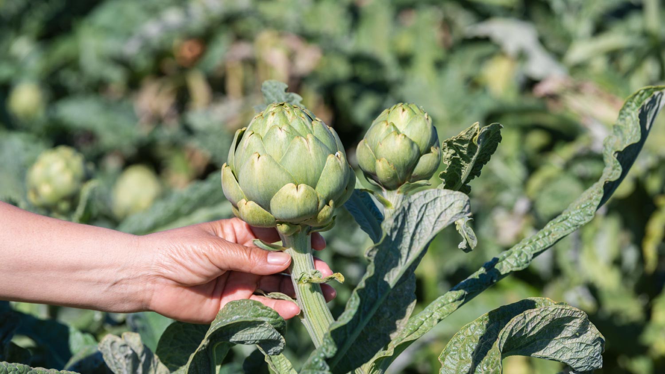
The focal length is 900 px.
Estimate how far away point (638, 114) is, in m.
0.850
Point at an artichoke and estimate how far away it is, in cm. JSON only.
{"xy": [287, 170], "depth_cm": 75.1}
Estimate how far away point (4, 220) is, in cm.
87.2
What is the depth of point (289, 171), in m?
0.752
